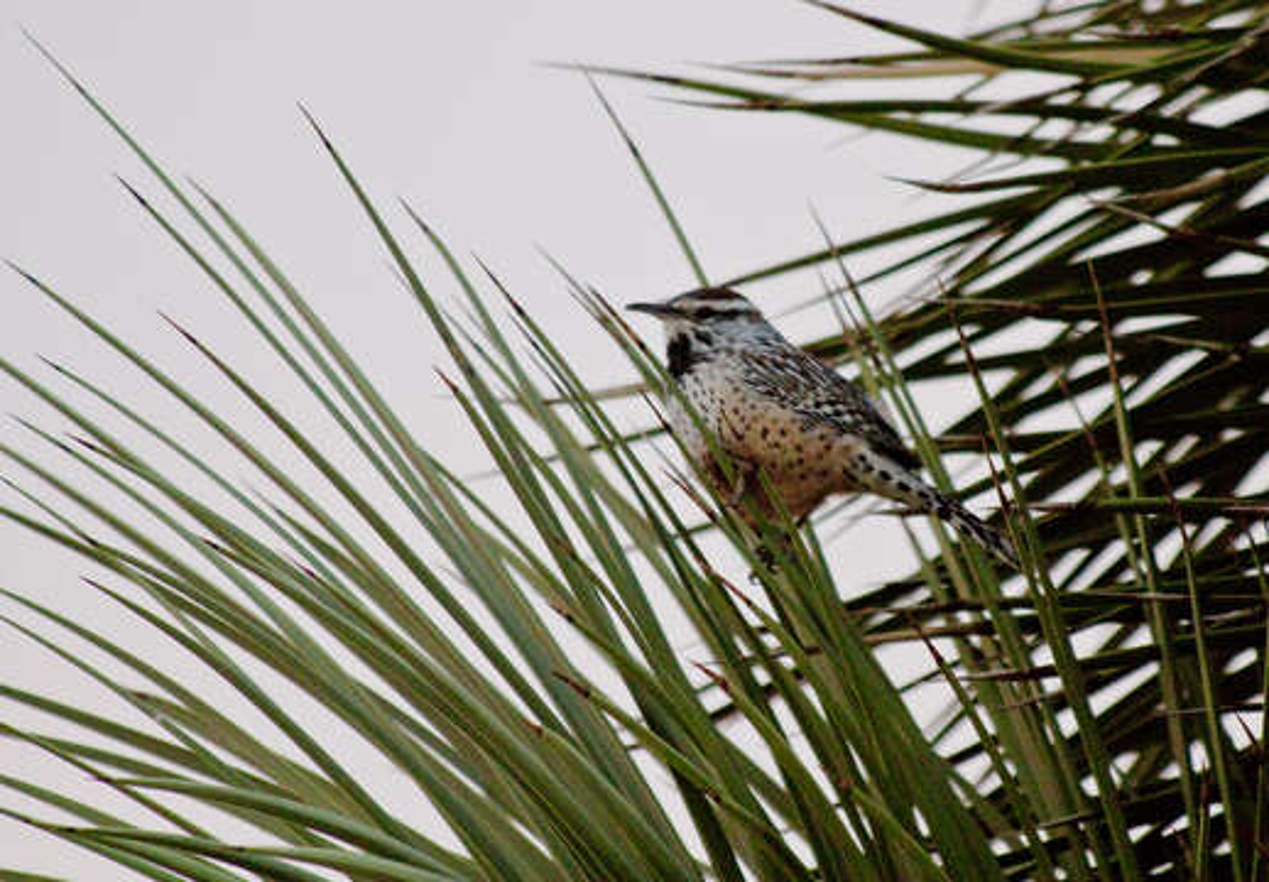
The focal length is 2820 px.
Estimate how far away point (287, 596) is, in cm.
68.6
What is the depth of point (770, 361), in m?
1.105
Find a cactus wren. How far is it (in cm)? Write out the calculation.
Pixel: (785, 417)
Edges: (633, 309), (1015, 564)
Size in pixels = √((1015 - 633)² + (564 - 309)²) = 459 px
Actual size ≈ 17.5 cm
Depth = focal length × actual size / size in pixels = 2820 × 17.5 / 459 = 107.5 cm
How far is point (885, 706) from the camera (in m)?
0.683
